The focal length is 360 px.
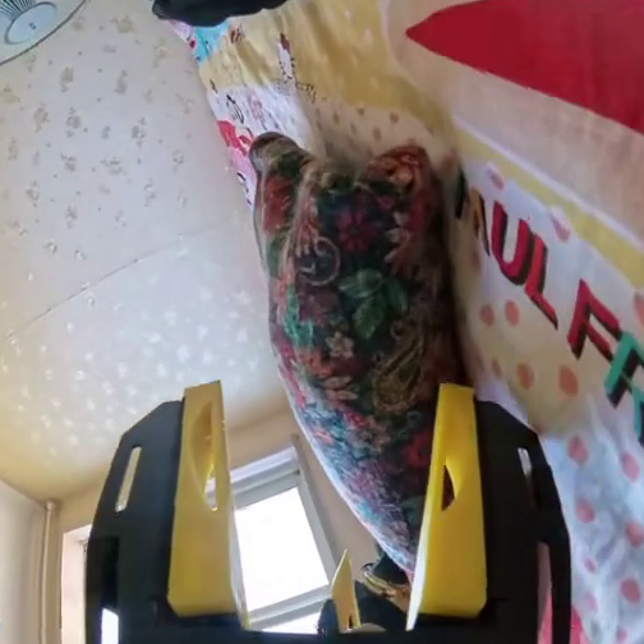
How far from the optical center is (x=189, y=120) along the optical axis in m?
1.104

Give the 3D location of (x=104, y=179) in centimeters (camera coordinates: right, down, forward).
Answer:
(-76.5, -54.0, 111.8)

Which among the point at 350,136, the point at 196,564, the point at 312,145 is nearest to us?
the point at 196,564

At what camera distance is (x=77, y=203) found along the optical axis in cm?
112.5

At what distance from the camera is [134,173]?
1146 mm

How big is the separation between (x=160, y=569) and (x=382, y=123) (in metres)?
0.167

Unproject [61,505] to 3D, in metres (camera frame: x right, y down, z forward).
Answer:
(-1.882, 1.198, 1.915)

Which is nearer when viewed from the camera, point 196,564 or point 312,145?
point 196,564

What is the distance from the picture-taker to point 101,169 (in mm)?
1092

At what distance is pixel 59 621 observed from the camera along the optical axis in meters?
1.337

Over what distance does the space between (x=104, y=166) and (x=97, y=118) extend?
17.6 cm

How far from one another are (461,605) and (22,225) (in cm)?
161.0

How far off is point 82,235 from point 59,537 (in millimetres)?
2042

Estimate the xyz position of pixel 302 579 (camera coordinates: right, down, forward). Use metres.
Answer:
(-0.108, 1.296, 1.505)

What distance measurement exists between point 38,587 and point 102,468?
990 millimetres

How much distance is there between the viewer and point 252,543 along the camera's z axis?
168.9 cm

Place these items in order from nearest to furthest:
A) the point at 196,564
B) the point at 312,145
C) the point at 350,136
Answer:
the point at 196,564 → the point at 350,136 → the point at 312,145

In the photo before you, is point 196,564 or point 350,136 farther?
point 350,136

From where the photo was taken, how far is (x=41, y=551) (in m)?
1.634

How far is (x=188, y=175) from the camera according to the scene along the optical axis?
121.4 centimetres

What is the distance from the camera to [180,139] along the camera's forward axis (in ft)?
3.716

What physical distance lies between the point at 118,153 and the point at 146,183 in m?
0.150
